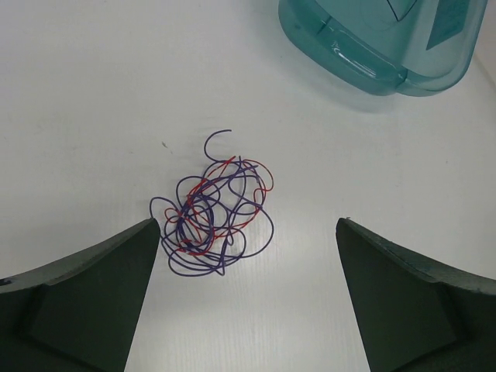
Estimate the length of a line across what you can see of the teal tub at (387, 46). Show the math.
Actual size: about 20.7 cm
Opposite edges: (298, 48), (473, 48)
Apparent size = 473 - 298 = 175 px
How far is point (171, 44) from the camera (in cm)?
33.3
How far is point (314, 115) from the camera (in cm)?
37.3
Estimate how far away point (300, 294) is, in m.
0.331
